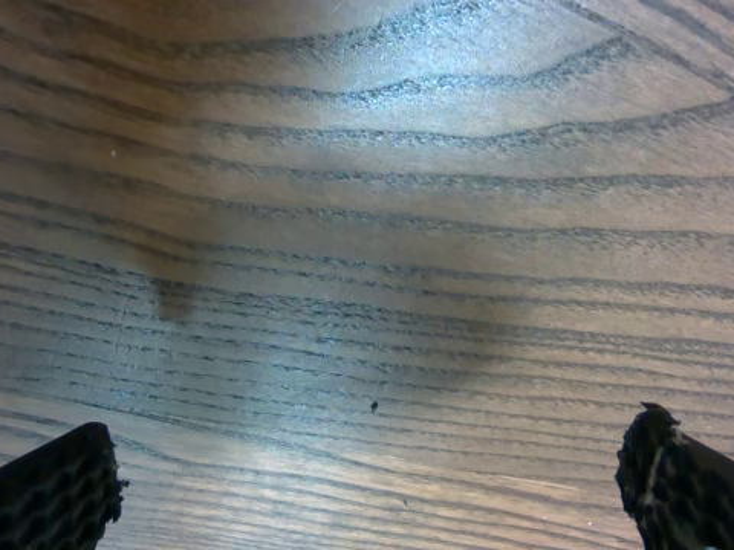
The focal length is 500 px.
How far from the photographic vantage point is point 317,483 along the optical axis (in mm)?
146

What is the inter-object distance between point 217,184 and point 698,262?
0.122m

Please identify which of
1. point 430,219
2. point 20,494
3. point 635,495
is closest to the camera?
point 20,494

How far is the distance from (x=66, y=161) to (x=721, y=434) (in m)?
0.203

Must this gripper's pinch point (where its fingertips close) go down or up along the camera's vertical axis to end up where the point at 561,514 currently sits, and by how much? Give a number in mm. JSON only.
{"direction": "down", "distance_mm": 48}

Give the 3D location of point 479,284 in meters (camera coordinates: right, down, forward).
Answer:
(0.028, 0.002, 0.123)

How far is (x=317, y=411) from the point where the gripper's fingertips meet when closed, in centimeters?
4.0

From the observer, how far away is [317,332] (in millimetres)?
122

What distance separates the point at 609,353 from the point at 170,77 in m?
0.130

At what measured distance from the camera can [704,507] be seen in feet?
0.247

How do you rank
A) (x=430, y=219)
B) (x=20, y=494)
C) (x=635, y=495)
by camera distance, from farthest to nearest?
(x=430, y=219), (x=635, y=495), (x=20, y=494)

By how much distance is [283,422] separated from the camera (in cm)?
13.3

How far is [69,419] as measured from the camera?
12.3 cm

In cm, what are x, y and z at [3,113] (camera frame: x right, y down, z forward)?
(-6.8, -3.0, 9.0)

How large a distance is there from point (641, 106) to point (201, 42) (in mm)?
93

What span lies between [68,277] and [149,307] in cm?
1.8

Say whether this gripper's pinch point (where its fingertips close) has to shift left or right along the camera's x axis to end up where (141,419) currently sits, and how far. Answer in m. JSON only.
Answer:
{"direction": "left", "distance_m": 0.055}

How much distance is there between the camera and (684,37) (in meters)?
0.104

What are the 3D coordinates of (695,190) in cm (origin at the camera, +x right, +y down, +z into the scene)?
(7.9, -2.1, 12.1)

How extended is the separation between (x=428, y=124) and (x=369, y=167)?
15 millimetres

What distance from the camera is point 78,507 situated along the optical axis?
8.1 centimetres

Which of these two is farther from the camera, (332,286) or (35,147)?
(332,286)

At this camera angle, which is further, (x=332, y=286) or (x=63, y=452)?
(x=332, y=286)

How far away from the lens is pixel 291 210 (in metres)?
0.108

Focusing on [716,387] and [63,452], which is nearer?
[63,452]

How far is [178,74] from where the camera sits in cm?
9.2

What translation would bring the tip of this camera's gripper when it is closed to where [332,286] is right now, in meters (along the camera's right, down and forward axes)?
(-0.005, -0.031, 0.022)
